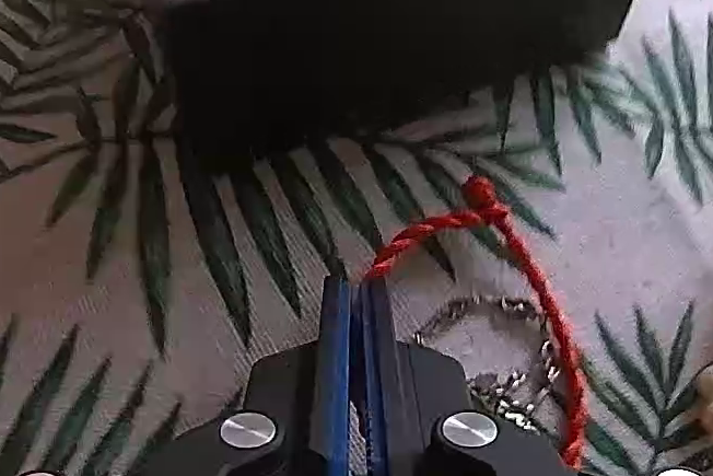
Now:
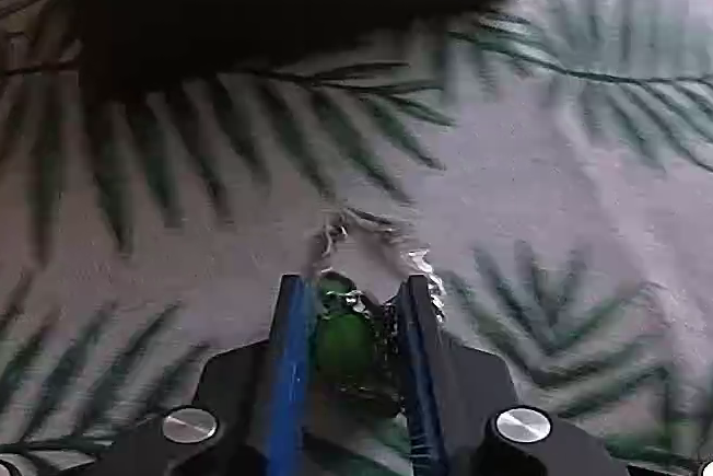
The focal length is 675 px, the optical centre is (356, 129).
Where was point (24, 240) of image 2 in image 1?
[141, 329]
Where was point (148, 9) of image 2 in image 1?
[261, 87]
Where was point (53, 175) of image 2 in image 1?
[160, 255]
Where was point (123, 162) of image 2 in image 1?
[235, 240]
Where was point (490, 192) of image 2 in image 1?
[603, 257]
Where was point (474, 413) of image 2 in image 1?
on the gripper
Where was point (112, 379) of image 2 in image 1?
hidden
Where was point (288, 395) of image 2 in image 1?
on the gripper
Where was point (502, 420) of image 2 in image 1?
on the gripper
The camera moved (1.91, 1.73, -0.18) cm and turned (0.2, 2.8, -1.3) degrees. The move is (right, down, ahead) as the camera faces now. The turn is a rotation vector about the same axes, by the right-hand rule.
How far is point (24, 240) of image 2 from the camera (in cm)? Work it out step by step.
In image 1: (141, 329)
Lens distortion: too large to triangulate
Depth by eye ≈ 13.5 cm
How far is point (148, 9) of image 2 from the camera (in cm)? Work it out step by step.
In image 1: (261, 87)
Lens distortion: too large to triangulate
Depth by eye ≈ 14.1 cm
